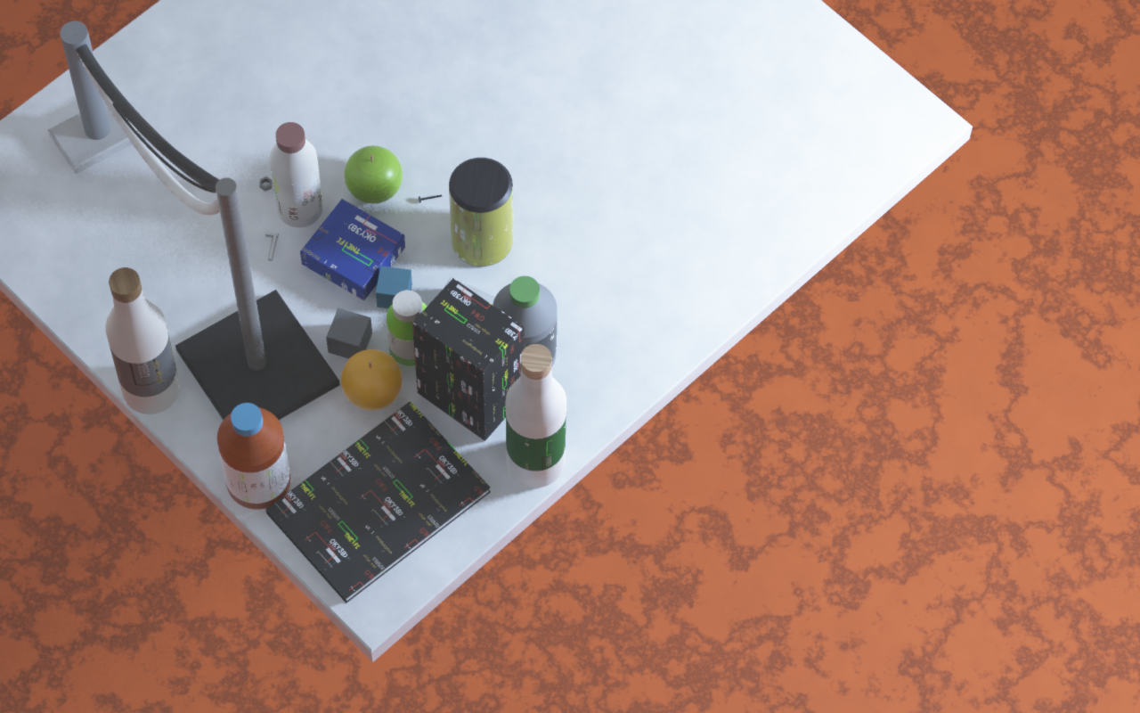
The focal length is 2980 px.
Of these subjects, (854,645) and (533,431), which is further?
(854,645)

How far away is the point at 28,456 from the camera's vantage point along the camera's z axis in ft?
12.62

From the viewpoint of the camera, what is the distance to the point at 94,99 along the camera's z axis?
10.292 ft

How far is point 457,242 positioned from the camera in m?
3.13

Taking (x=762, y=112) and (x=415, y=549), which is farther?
(x=762, y=112)

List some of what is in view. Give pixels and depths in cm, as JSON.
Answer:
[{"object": "bottle", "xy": [140, 347], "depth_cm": 294.5}, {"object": "book", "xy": [378, 501], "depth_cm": 301.8}]

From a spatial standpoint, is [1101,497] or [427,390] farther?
[1101,497]

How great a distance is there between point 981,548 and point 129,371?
1.29 m

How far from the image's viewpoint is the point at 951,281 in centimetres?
398.4

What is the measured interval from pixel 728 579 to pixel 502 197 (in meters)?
0.89

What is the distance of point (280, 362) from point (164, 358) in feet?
0.47

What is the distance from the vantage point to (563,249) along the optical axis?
3168 mm

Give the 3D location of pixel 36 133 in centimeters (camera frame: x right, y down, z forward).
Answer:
(-57.8, -24.1, 322.5)

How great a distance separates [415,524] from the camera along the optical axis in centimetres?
300.7

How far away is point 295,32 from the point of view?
10.790 ft

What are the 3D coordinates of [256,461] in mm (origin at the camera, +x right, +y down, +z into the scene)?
(-308, 103, 2932)

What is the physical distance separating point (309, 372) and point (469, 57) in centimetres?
42.8

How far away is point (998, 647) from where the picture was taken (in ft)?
12.28
